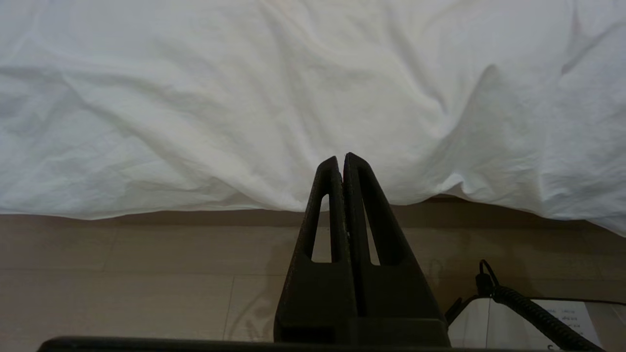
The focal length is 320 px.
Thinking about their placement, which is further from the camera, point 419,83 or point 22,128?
point 22,128

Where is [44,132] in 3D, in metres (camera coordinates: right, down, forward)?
(-0.319, -0.058, 0.374)

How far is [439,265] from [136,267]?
755 mm

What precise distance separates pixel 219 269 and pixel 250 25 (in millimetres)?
614

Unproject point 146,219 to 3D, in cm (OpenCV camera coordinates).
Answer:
(-46.0, 10.5, 87.1)

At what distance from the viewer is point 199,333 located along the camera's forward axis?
2.364 ft

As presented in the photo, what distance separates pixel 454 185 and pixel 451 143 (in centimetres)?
6.2

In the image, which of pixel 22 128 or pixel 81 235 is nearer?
pixel 22 128

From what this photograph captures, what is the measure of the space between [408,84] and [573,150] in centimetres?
20.4

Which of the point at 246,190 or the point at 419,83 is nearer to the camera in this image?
the point at 419,83

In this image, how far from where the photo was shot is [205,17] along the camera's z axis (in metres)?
0.338

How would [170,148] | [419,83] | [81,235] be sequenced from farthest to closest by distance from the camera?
1. [81,235]
2. [170,148]
3. [419,83]

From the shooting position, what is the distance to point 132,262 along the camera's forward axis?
0.805 meters

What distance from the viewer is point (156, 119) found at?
35.0 cm

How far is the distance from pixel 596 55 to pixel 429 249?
22.17 inches

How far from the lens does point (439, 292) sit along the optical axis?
0.746m

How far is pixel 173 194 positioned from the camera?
1.313ft

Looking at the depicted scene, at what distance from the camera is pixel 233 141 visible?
35.9 cm

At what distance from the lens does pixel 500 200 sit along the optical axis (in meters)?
0.399

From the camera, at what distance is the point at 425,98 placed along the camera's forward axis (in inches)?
12.88

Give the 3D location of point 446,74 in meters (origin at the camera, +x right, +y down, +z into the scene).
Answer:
(0.134, -0.108, 0.323)

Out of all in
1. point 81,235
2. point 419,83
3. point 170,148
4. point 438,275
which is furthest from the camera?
point 81,235

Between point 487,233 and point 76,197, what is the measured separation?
33.92 inches
